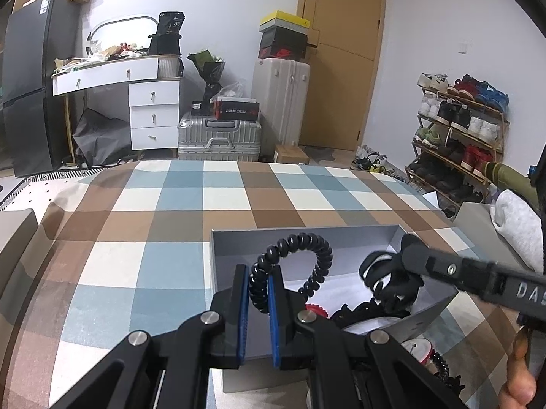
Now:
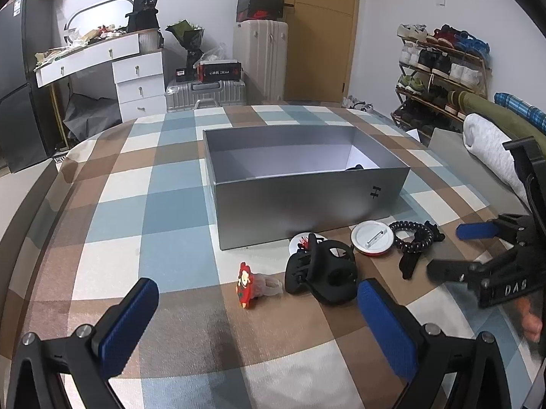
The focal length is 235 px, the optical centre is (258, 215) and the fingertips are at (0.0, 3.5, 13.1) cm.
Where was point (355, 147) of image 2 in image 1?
[392, 246]
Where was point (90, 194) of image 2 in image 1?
[70, 266]
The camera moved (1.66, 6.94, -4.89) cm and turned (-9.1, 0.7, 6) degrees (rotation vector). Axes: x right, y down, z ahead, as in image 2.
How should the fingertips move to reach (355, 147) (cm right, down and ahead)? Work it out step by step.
Match in image 1: (392, 246)
Lens distortion: too large to triangulate
Depth: about 26.2 cm
Right of the camera: about 12.0 cm
Down from the camera: about -8.4 cm
From the fingertips = (right, down, depth) - fingertips = (12.0, -8.4, 26.2) - (0.0, 3.5, 13.1) = (12.0, -11.9, 13.1) cm
Between the fingers? no
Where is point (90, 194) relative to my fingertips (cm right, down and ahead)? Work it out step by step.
Match in image 1: (70, 266)
Lens distortion: too large to triangulate
Depth: about 23.7 cm
Right of the camera: about -20.9 cm
Down from the camera: about -2.6 cm
From the fingertips = (right, down, depth) - fingertips = (-20.9, -2.6, 23.7) - (0.0, 3.5, 13.1) = (-20.9, -6.1, 10.6) cm
Between the fingers? no
